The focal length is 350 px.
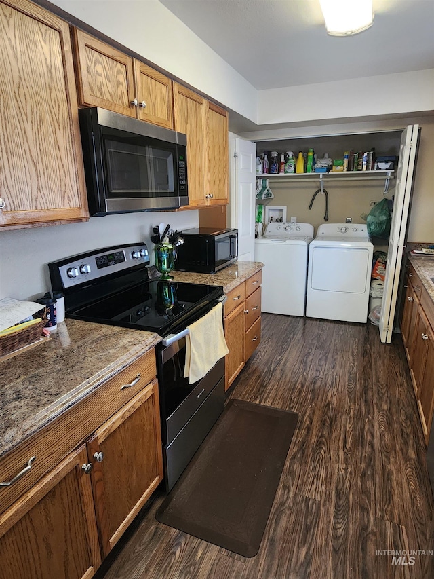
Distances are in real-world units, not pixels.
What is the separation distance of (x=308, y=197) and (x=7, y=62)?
3.68 meters

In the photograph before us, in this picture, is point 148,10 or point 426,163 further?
point 426,163

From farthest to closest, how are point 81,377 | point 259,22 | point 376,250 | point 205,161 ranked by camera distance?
point 376,250, point 205,161, point 259,22, point 81,377

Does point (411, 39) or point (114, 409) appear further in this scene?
point (411, 39)

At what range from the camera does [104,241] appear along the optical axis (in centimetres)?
205

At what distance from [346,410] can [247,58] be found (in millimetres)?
2599

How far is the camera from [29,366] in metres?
1.17

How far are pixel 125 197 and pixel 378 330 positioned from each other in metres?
3.04

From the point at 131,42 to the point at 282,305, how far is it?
304cm

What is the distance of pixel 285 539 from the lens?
1.49 meters

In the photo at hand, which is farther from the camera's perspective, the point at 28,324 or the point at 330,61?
the point at 330,61

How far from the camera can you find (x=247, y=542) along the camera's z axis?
1.48 m

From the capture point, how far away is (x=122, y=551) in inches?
56.8

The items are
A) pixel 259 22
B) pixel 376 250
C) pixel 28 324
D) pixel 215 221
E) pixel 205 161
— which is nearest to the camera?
pixel 28 324

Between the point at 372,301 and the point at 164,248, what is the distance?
252 centimetres

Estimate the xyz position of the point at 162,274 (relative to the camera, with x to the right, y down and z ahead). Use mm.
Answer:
(-380, -104, 2420)

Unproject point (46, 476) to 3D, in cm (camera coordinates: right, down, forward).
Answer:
(-48, 53, 99)

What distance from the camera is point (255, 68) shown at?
2.76m

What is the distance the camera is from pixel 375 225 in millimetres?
3826

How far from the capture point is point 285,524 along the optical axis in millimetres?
1554

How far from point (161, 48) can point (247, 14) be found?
0.55 m

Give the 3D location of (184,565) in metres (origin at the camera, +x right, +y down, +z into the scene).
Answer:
(-0.13, 1.10, 1.39)

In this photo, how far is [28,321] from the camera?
4.43ft
